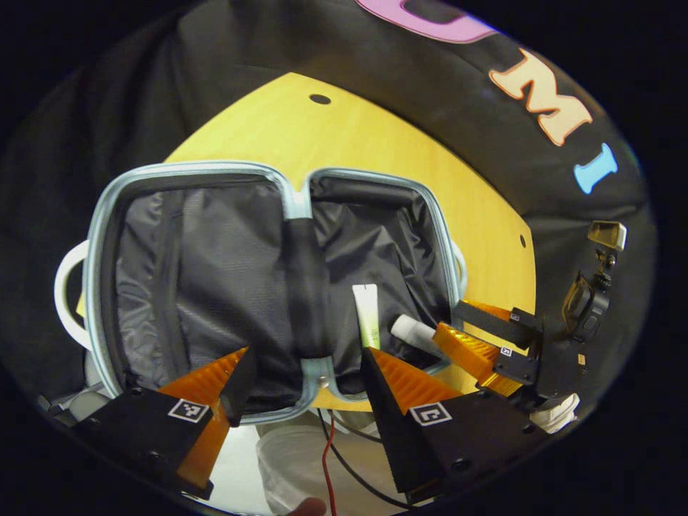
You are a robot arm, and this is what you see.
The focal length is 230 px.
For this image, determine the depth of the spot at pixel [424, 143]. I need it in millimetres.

530mm

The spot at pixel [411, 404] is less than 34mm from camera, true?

no

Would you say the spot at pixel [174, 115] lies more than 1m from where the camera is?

no

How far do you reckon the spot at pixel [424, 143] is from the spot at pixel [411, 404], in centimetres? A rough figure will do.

65cm

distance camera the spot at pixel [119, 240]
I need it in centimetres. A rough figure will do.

16cm

